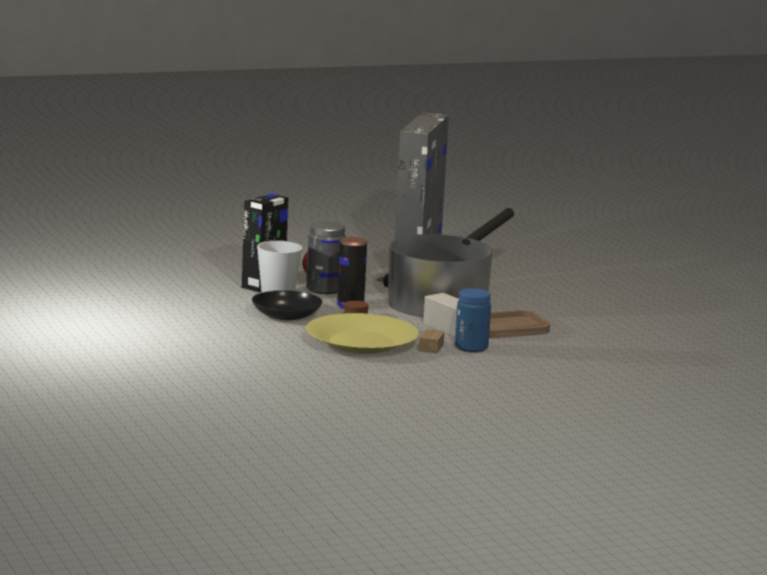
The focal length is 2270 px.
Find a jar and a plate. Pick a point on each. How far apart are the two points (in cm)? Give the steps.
Jar: pixel (323, 257), depth ~ 442.6 cm
Plate: pixel (361, 332), depth ~ 421.7 cm
Offset across the image ~ 16.1 cm
Depth offset = 442.6 - 421.7 = 20.9 cm
Total distance = sqrt(offset across the image**2 + depth offset**2) = sqrt(16.1**2 + 20.9**2) = 26.4 cm
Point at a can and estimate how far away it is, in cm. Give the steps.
Position in the image: (352, 270)
Opposite edges: (350, 300), (353, 237)
Size in pixels = sqrt((353 - 350)**2 + (300 - 237)**2) = 63 px
Real size ~ 12.2 cm
Distance = focal length * real size / size in pixels = 2270 * 12.2 / 63 = 439.6 cm
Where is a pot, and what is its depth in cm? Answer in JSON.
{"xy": [439, 265], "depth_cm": 430.0}
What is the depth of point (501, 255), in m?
4.797
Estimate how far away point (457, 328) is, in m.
4.144
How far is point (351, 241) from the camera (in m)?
4.329
